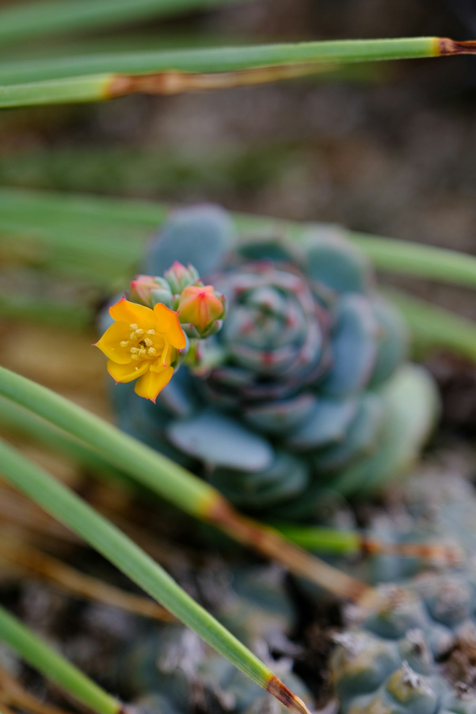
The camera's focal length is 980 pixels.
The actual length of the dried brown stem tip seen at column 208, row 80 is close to 5 centimeters.
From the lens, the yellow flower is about 19 centimeters away.
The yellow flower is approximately 2 centimeters in width.
